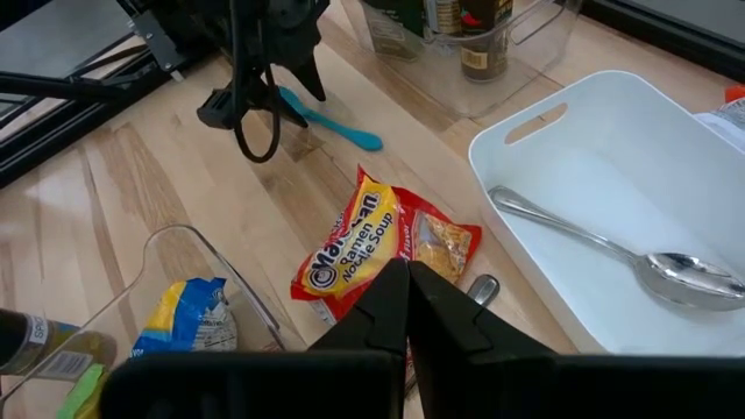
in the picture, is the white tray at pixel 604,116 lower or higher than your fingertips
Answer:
Higher
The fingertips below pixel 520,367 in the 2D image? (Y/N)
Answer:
N
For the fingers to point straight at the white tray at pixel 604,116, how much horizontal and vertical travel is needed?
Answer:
Right: 17.7 centimetres, up: 2.1 centimetres
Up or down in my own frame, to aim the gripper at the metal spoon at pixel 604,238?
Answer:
Down
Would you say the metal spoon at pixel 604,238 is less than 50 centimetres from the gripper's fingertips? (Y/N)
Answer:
Y
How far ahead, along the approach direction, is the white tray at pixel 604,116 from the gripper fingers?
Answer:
Around 21.8 centimetres
